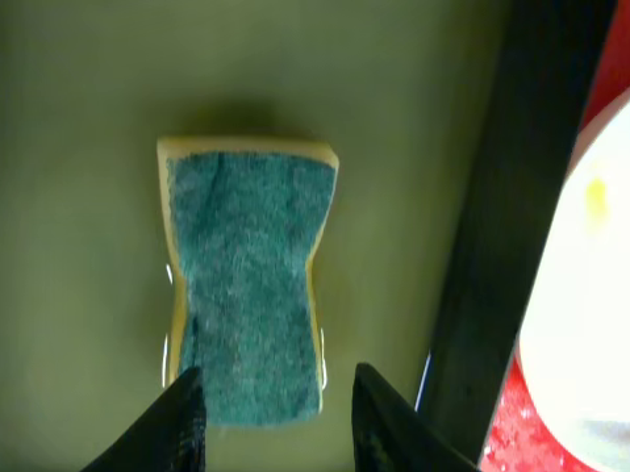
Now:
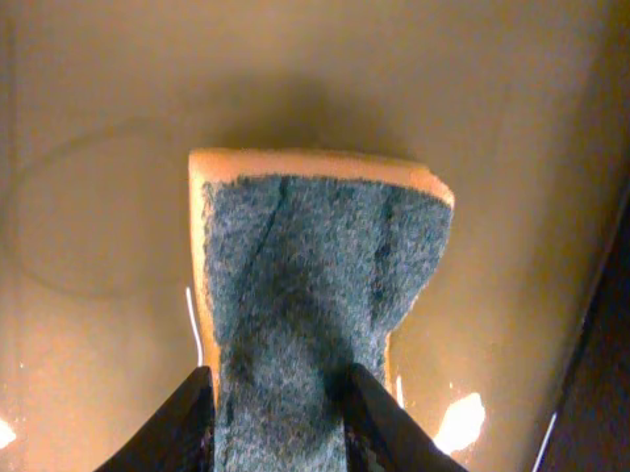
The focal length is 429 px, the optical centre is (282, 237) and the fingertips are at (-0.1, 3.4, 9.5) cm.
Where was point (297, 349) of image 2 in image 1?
[235, 270]
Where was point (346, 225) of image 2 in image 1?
[263, 184]
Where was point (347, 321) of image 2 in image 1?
[271, 249]
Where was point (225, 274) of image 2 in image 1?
[184, 220]
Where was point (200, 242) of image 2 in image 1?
[167, 200]
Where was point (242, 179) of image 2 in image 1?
[193, 155]
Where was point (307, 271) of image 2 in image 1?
[239, 216]
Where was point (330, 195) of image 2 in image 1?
[251, 164]
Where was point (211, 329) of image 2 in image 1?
[177, 262]
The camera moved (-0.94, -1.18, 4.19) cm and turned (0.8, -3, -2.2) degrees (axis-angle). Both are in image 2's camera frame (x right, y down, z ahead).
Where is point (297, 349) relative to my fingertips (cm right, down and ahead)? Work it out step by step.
In image 1: (235, 270)
Lens distortion: small
Without the rotation = (235, 270) rotated by (-0.8, 3, 2.2) degrees = (256, 274)
Parallax in y = 274 − 349 = -75 px
Pixels from centre = 274 − 237 = 37 px
Depth = (focal length × move down − pixels from centre × move ahead) / parallax = (429 × (-1.18) − 37 × 4.19) / (-75) = (-506.22 − 155.03) / (-75) = -661.25 / (-75) = 8.8 cm
Right of the camera = (x − centre x) × depth / focal length = (297 − 282) × 8.8 / 429 = 0.3 cm
Down from the camera = (y − centre y) × depth / focal length = (349 − 237) × 8.8 / 429 = 2.3 cm
Offset = (right, down, depth) − fingertips = (0.3, 2.3, 8.8) − (-0.1, 3.4, 9.5) = (0.4, -1.1, -0.7) cm
If I closed now, would that point be between the fingertips? maybe
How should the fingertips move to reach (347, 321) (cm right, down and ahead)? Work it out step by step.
In image 1: (271, 249)
Lens distortion: small
Without the rotation = (271, 249) rotated by (-0.8, 3, 2.2) degrees = (293, 255)
Parallax in y = 255 − 321 = -66 px
Pixels from centre = 255 − 237 = 18 px
Depth = (focal length × move down − pixels from centre × move ahead) / parallax = (429 × (-1.18) − 18 × 4.19) / (-66) = (-506.22 − 75.42) / (-66) = -581.64 / (-66) = 8.8 cm
Right of the camera = (x − centre x) × depth / focal length = (347 − 282) × 8.8 / 429 = 1.3 cm
Down from the camera = (y − centre y) × depth / focal length = (321 − 237) × 8.8 / 429 = 1.7 cm
Offset = (right, down, depth) − fingertips = (1.3, 1.7, 8.8) − (-0.1, 3.4, 9.5) = (1.4, -1.7, -0.7) cm
If I closed now, would that point be between the fingertips? no
